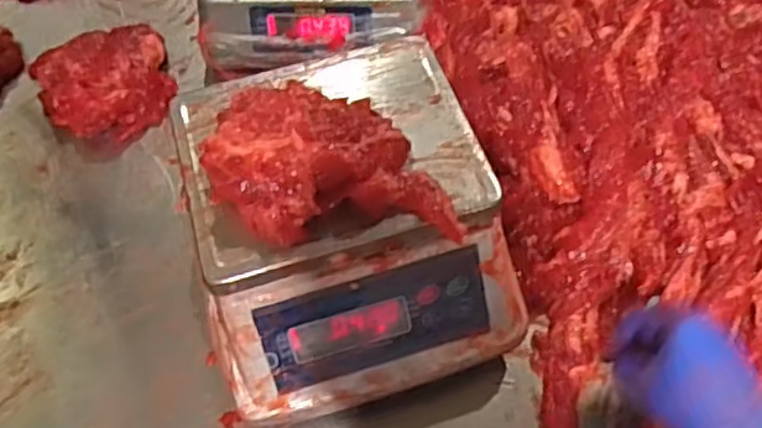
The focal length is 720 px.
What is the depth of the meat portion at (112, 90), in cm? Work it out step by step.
Opposite edges: (31, 77), (173, 78)
Physical size ≈ 14.6 cm
Size in pixels = sqrt((173 - 31)^2 + (78 - 77)^2) = 142 px
Distance from the camera = focal length * physical size / size in pixels = 720 * 14.6 / 142 = 74.0 cm
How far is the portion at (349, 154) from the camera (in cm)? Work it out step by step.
Opposite edges: (211, 197), (447, 194)
Physical size ≈ 15.9 cm
Size in pixels = sqrt((447 - 211)^2 + (197 - 194)^2) = 236 px
Distance from the camera = focal length * physical size / size in pixels = 720 * 15.9 / 236 = 48.5 cm
